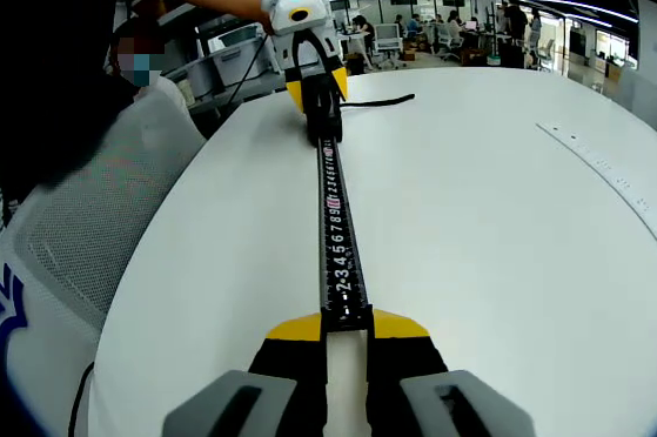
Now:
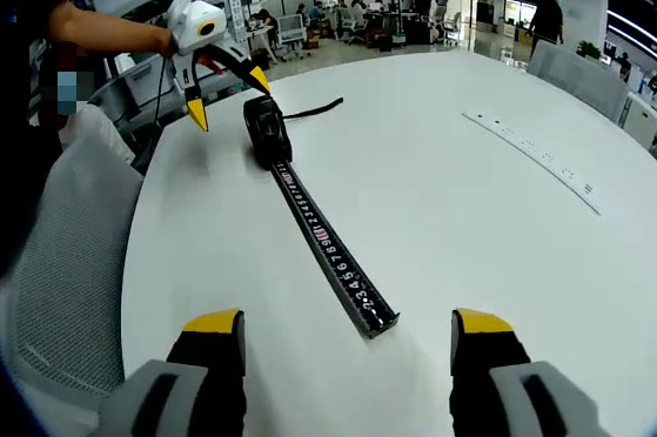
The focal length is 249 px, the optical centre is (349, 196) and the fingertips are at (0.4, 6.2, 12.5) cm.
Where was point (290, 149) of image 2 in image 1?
[341, 128]
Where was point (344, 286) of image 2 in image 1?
[328, 258]
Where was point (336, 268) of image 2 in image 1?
[330, 238]
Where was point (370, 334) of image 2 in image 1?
[330, 319]
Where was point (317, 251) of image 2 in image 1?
[321, 219]
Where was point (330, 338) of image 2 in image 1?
[291, 311]
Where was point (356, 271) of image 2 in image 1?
[350, 248]
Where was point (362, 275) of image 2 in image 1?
[354, 254]
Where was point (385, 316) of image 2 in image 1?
[356, 305]
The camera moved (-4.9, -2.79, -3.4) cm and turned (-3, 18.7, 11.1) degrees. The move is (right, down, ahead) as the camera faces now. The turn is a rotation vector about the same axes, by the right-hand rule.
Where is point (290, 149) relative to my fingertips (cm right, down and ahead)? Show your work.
Same point in image 1: (341, 128)
Lens distortion: small
Without the rotation = (341, 128) rotated by (3, -18.7, -11.1) degrees = (239, 119)
Shift in x = 239 - 290 = -51 px
Pixels from centre = 239 - 349 = -110 px
Depth = (focal length · move right - pixels from centre · move ahead) / shift = (249 · (-4.9) - (-110) · (-3.4)) / (-51) = (-1220.1 - 374) / (-51) = -1594.1 / (-51) = 31.3 cm
Right of the camera ≈ -7.6 cm
Down from the camera ≈ -6.1 cm
From the fingertips = (right, down, depth) - fingertips = (-7.6, -6.1, 31.3) - (0.4, 6.2, 12.5) = (-8.0, -12.3, 18.8) cm
If I closed now, would that point be between the fingertips? no
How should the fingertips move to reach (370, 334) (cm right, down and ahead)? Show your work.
Same point in image 1: (330, 319)
Lens distortion: significant, but it mostly cancels in the depth
Without the rotation = (330, 319) rotated by (3, -18.7, -11.1) degrees = (270, 320)
Shift in x = 270 - 370 = -100 px
Pixels from centre = 270 - 349 = -79 px
Depth = (focal length · move right - pixels from centre · move ahead) / shift = (249 · (-4.9) - (-79) · (-3.4)) / (-100) = (-1220.1 - 268.6) / (-100) = -1488.7 / (-100) = 14.9 cm
Right of the camera ≈ 1.4 cm
Down from the camera ≈ 9.3 cm
From the fingertips = (right, down, depth) - fingertips = (1.4, 9.3, 14.9) - (0.4, 6.2, 12.5) = (1.0, 3.1, 2.4) cm
If I closed now, would that point be between the fingertips? no
